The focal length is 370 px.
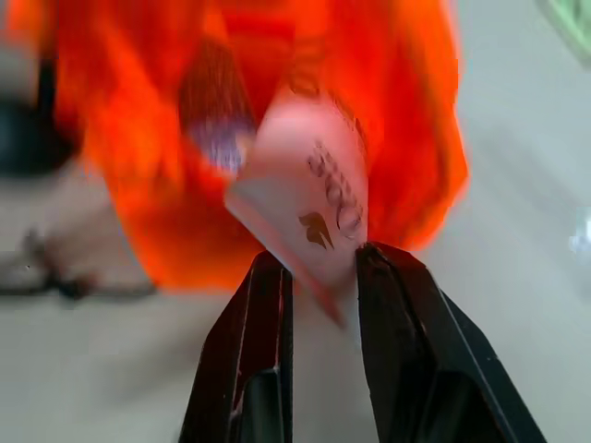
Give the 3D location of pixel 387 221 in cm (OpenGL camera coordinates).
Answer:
(3.0, 0.0, -11.5)

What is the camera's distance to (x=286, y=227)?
81mm

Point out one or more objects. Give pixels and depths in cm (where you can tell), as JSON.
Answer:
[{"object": "small flat white tube", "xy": [308, 216], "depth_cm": 8.3}, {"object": "bright orange pouch", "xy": [387, 137]}]

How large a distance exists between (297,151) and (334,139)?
0.014m

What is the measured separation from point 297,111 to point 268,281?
47 millimetres

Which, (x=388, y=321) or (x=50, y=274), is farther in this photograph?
(x=50, y=274)

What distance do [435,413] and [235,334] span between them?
3.6cm

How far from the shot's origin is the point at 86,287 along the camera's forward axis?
0.112 meters

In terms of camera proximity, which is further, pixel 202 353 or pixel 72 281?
pixel 72 281

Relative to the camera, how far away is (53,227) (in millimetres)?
118

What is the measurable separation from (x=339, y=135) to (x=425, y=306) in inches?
1.97

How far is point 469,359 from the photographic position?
0.197 ft

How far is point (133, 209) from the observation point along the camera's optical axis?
113 mm

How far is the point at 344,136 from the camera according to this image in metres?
0.098

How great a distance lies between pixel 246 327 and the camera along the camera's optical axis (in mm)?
65

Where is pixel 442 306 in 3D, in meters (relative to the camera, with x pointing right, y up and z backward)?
(0.028, -0.016, -0.067)

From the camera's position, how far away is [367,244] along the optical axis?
0.093 meters

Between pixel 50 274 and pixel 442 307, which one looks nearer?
pixel 442 307
